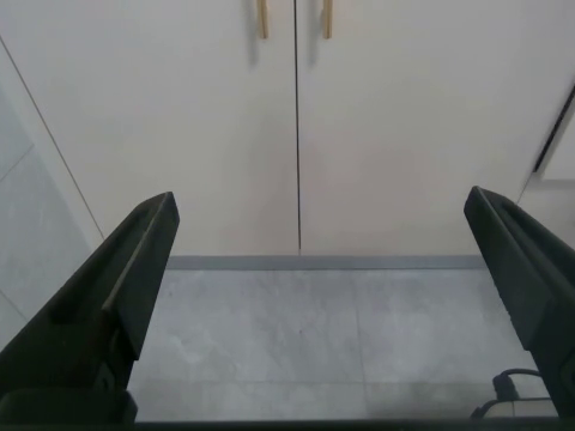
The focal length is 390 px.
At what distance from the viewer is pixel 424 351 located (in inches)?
31.90

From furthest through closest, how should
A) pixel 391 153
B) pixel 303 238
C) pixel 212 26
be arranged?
1. pixel 303 238
2. pixel 391 153
3. pixel 212 26

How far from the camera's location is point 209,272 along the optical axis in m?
0.973

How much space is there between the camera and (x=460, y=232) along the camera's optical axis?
790 millimetres

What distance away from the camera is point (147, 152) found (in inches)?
26.11

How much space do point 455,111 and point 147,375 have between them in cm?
76.4

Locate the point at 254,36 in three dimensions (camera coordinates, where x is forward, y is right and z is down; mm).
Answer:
(526, -45, -241)

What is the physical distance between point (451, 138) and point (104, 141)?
1.868 feet

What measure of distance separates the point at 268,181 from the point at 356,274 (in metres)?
0.380

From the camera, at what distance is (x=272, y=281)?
0.948 meters

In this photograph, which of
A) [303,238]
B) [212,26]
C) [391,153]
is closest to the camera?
[212,26]

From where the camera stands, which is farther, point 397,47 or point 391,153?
point 391,153

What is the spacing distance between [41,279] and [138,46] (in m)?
0.433

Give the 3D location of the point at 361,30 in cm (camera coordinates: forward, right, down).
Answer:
(51.8, 9.8, -24.6)

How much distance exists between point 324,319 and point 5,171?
0.656m

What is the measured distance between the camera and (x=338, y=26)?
51.5 centimetres

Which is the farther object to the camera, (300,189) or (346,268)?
(346,268)

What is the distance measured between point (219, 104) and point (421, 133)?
322mm

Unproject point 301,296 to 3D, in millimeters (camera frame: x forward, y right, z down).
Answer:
(918, 32, 191)

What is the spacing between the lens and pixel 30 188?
65.1 cm

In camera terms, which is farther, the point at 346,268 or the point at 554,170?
the point at 346,268

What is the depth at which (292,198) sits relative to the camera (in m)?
0.730

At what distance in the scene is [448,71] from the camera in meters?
0.554
